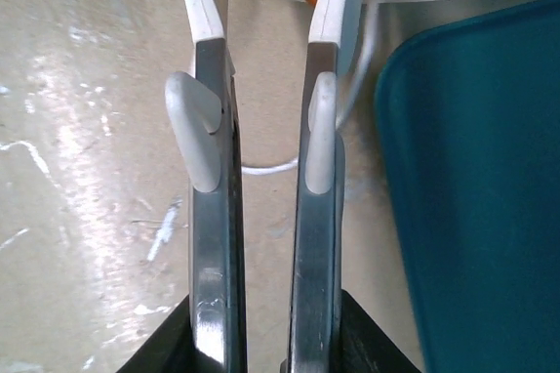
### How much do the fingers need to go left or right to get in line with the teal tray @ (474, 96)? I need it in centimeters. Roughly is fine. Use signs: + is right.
11

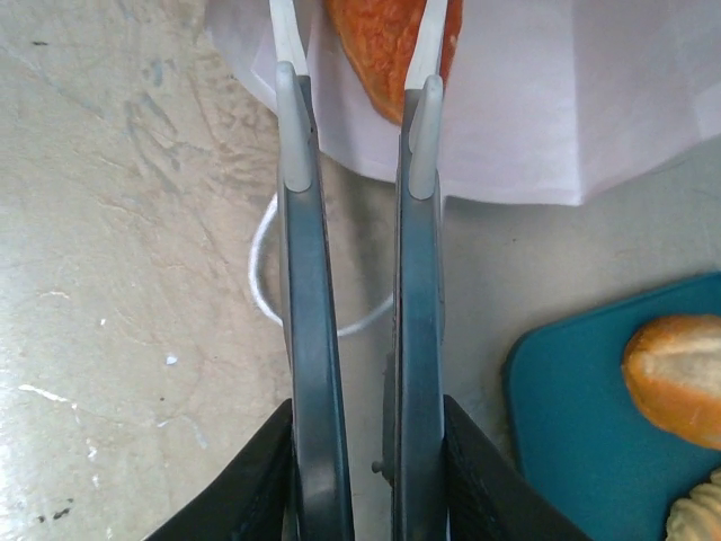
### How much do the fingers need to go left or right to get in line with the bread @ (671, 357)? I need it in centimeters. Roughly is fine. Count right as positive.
21

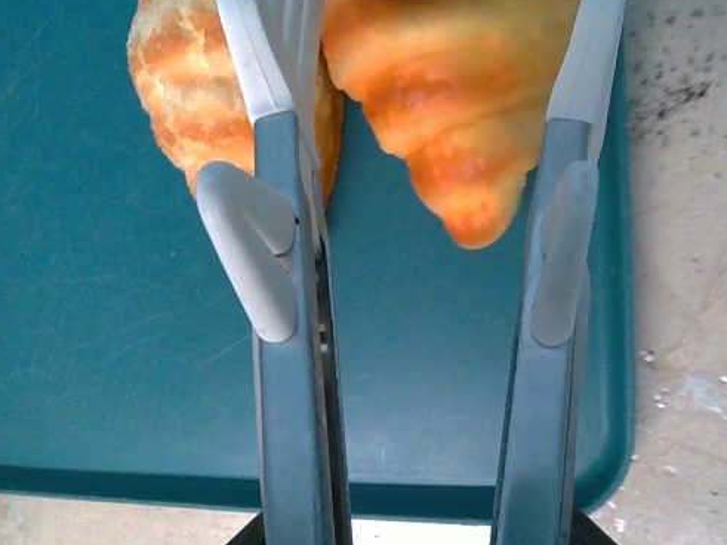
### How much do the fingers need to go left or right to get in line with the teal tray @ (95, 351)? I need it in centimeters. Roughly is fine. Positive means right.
-15

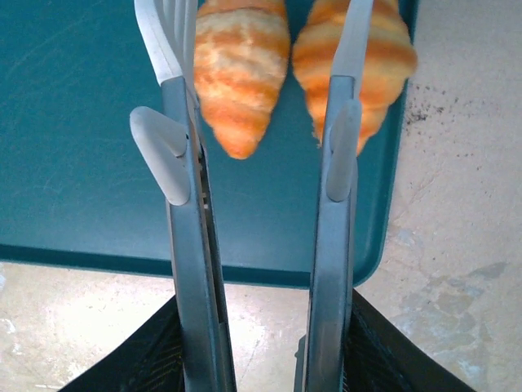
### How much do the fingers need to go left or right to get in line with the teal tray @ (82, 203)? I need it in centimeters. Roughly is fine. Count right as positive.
-15

